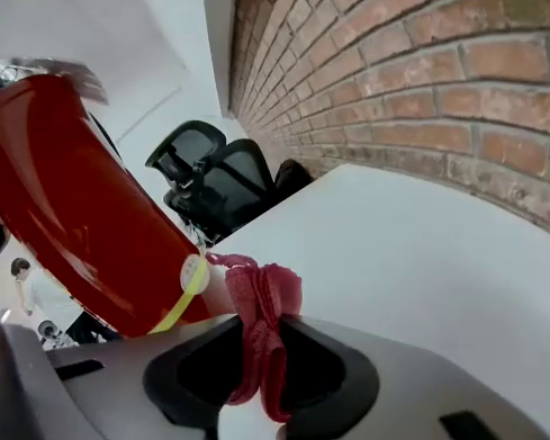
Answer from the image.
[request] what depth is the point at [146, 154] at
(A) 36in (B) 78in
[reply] B
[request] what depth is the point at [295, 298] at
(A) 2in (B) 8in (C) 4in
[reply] C
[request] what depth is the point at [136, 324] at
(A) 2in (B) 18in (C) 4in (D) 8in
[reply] C
